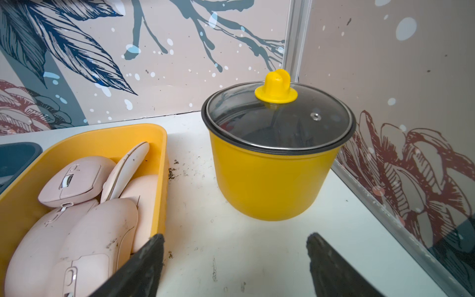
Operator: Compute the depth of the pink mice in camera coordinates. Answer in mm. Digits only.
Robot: 205
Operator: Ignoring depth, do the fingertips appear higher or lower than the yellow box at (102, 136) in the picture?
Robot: lower
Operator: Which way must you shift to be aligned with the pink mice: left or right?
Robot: left
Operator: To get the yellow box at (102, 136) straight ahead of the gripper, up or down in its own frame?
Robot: down
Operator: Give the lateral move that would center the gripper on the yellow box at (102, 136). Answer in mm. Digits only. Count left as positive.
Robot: 224
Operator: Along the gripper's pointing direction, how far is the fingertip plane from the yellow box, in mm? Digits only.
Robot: 190
